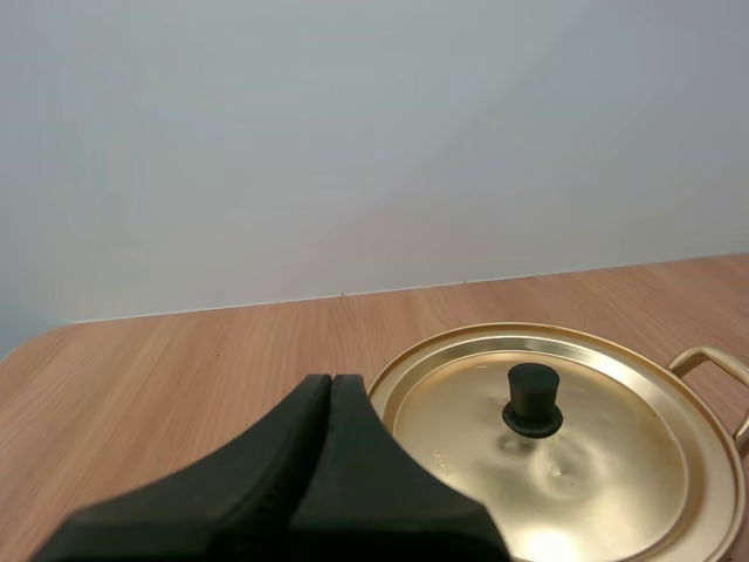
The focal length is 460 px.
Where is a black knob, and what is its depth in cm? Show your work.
Location: (534, 398)
Edge pixels: (532, 363), (532, 438)
Span in the image = 438 - 363 = 75 px
Real span: about 3.4 cm
Depth = focal length * real span / span in the image = 460 * 3.4 / 75 = 20.9 cm
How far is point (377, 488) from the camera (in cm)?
6.1
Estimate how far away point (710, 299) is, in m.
0.440
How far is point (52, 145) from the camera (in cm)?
40.8
